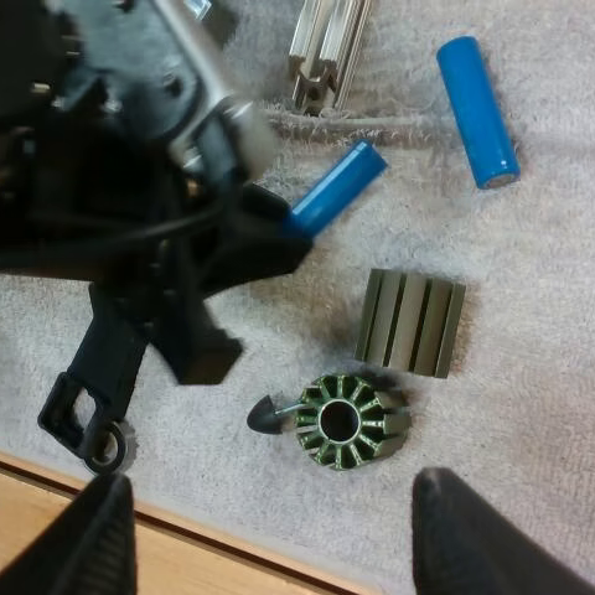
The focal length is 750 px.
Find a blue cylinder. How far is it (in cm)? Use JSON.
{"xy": [484, 130], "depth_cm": 31.6}
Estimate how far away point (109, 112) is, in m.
0.229
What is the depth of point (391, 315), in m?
0.310
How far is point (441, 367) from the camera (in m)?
0.313
